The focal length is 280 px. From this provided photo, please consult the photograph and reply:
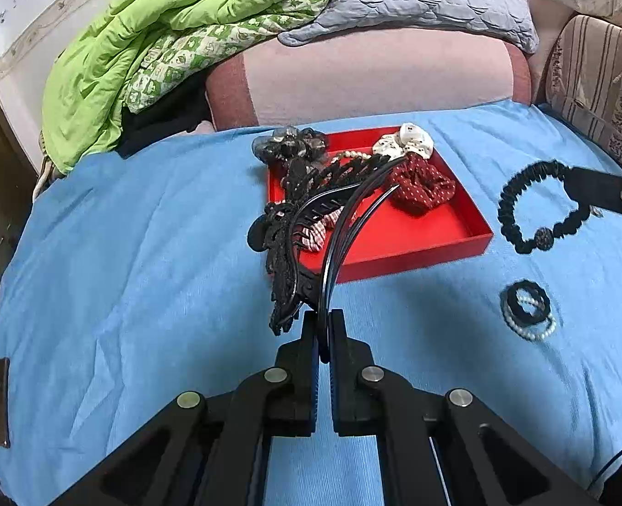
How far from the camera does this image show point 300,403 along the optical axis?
0.072 metres

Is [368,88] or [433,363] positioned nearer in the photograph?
[433,363]

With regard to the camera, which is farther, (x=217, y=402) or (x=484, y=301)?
(x=484, y=301)

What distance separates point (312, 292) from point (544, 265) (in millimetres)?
312

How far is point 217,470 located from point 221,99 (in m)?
0.602

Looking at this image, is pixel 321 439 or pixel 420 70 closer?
pixel 321 439

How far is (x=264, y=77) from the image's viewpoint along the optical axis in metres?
0.465

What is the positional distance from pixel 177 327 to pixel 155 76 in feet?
1.650

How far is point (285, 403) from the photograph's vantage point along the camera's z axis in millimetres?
73

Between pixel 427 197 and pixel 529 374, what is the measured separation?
222 millimetres

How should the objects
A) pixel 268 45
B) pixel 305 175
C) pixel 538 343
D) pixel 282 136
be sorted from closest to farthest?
pixel 305 175 < pixel 538 343 < pixel 282 136 < pixel 268 45

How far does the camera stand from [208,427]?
63mm

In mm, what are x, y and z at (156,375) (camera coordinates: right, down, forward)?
(-156, 123, 232)

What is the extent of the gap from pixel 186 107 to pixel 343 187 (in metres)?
0.578

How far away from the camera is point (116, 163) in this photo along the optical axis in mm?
479

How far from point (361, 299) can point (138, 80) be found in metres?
0.629

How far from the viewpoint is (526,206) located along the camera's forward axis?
1.008 feet

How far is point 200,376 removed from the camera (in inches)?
9.15

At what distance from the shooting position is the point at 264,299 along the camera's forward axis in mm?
279

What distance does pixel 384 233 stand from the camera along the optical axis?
0.312m

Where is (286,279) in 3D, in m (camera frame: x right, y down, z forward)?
(-0.010, 0.010, 0.112)

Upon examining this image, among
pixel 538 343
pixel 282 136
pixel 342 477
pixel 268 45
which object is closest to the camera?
pixel 342 477

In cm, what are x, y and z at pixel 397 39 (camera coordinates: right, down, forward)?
(17.3, -43.9, 43.6)
